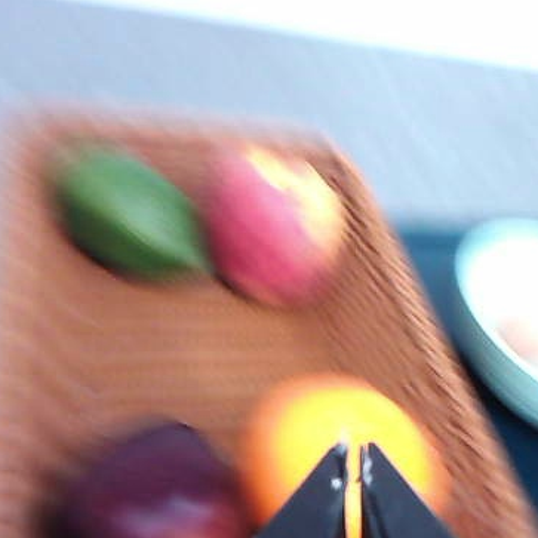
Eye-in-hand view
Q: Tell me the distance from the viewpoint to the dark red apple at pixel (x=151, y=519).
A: approx. 22.0 centimeters
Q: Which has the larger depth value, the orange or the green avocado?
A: the green avocado
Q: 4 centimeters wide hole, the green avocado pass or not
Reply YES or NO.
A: NO
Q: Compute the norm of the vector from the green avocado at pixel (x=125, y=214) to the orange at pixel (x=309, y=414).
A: approx. 15.1 centimeters
